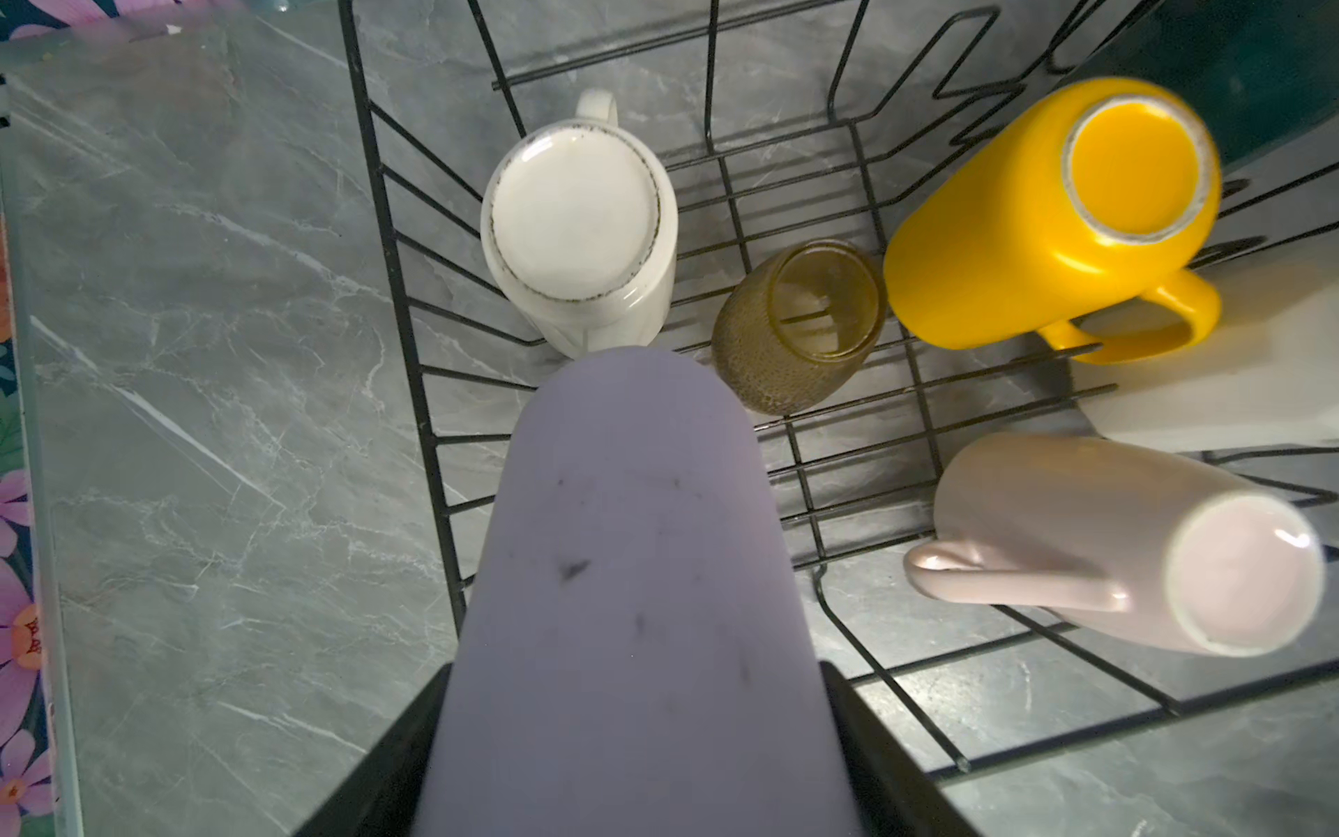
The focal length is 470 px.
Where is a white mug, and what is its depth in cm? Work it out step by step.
Position in the image: (1132, 538)
Edges: (1101, 631), (1141, 447)
Apparent span = √((1141 - 1101)² + (631 - 447)²) = 188 px
Actual span ≈ 6.7 cm
Distance = focal length · actual span / apparent span = 470 · 6.7 / 188 = 16.8 cm
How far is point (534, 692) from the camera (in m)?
0.066
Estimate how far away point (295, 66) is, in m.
0.310
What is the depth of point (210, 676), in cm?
27.8
